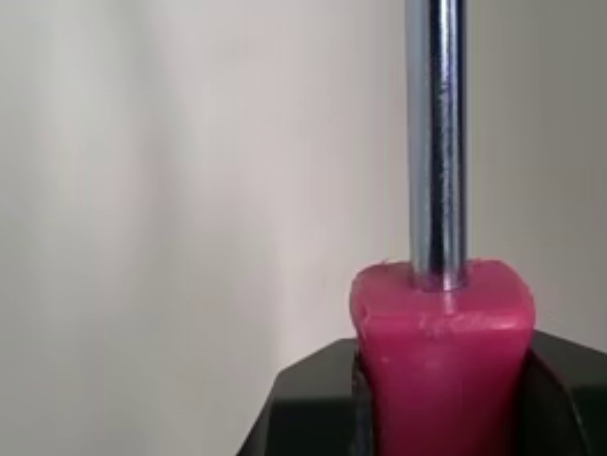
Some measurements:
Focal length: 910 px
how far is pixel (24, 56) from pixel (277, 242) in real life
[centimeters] Roughly 6.3cm.
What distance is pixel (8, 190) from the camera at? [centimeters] About 18.2cm from the camera.
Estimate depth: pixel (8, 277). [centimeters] 18.1cm from the camera.
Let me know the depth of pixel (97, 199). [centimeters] The camera is 17.9cm from pixel (97, 199).
